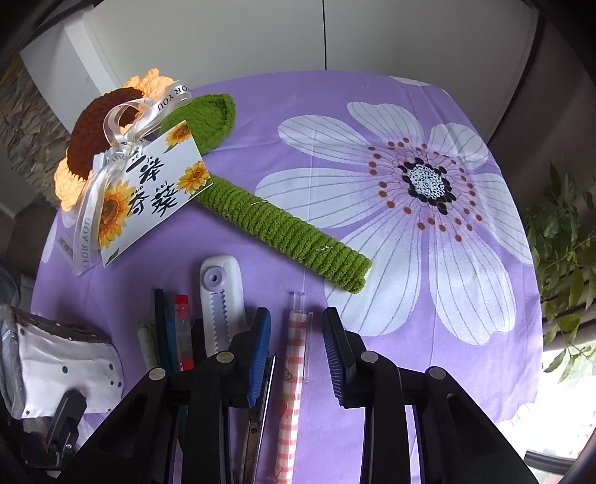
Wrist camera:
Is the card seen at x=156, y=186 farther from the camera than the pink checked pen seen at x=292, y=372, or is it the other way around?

The card

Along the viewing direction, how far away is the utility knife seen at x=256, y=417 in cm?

About 10.0 cm

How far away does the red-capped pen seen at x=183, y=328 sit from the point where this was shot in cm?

About 11.6 cm

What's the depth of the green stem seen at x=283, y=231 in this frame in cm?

About 12.5 cm

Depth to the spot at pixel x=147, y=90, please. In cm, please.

About 17.4 cm

